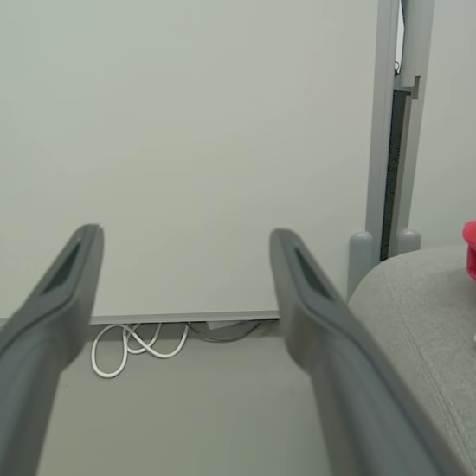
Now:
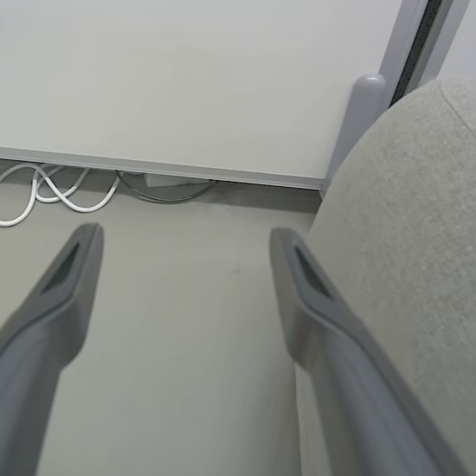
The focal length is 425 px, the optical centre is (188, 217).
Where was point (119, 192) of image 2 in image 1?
[189, 338]
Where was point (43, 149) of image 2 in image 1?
[128, 313]
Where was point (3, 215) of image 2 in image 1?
[106, 369]
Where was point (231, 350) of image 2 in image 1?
[297, 457]
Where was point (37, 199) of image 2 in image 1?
[129, 352]
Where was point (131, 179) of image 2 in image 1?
[197, 325]
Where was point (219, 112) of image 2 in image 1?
[256, 272]
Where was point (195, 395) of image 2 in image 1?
out of view
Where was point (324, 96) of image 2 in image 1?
[329, 251]
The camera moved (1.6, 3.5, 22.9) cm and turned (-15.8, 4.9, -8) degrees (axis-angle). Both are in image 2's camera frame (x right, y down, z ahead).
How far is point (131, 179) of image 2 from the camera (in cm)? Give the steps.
Match in image 1: (197, 325)
Lens distortion: small
With the camera's turn undone = (197, 325) rotated by (15.8, -4.9, 8) degrees = (154, 204)
Parallax in y = 204 - 179 = 25 px
Pixels from centre = 204 - 217 = -13 px
Depth = (focal length × move down - pixels from centre × move ahead) / parallax = (425 × 3.5 - (-13) × 22.9) / 25 = (1487.5 - (-297.7)) / 25 = 1785.2 / 25 = 71.4 cm
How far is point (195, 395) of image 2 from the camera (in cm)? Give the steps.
Match in image 1: out of view, so can't triangulate
Depth by eye ≈ 44.0 cm
